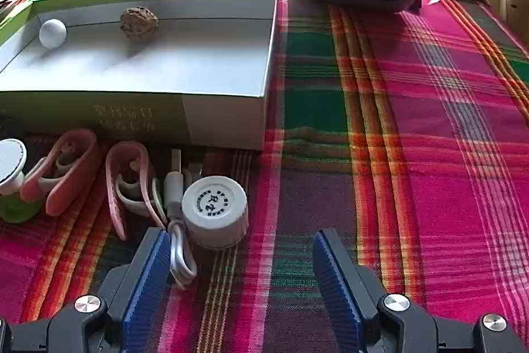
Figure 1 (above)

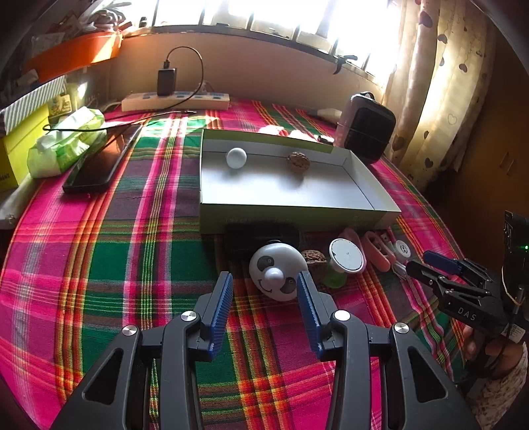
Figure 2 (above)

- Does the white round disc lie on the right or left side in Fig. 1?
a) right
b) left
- b
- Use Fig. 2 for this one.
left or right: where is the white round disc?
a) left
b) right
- b
